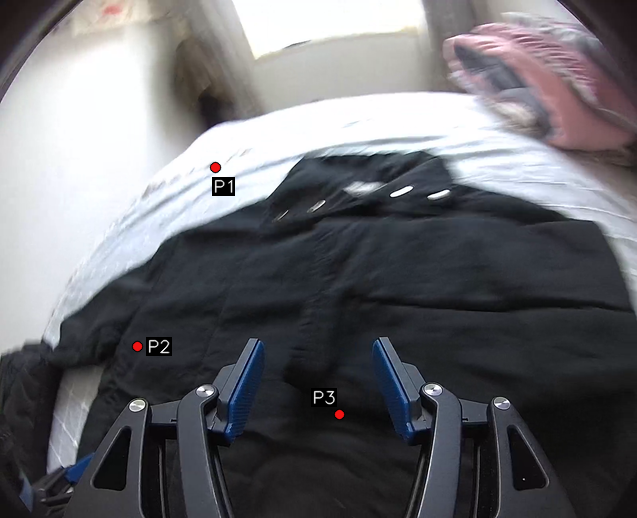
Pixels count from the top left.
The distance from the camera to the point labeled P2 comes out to twenty-one centimetres.
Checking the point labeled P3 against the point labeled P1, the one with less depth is the point labeled P3.
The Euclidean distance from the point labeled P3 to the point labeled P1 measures sixty-eight centimetres.
